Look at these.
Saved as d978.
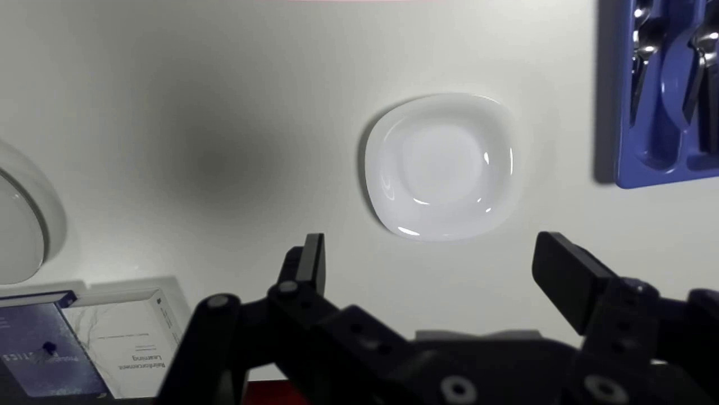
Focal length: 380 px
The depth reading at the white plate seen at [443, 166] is 561 mm.
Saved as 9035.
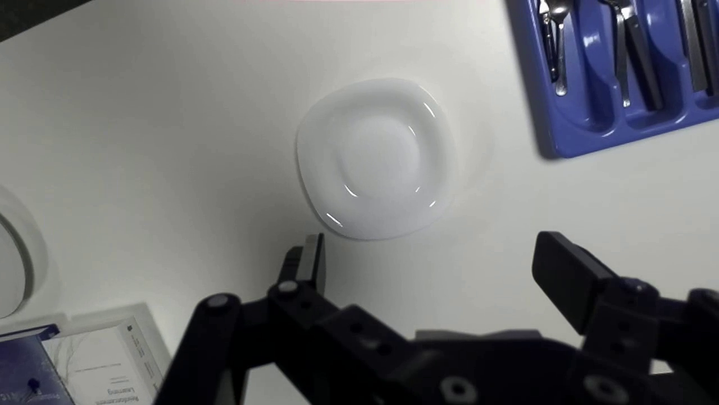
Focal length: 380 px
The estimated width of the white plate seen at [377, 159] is 225 mm.
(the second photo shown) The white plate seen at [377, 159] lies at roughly 553 mm from the camera.
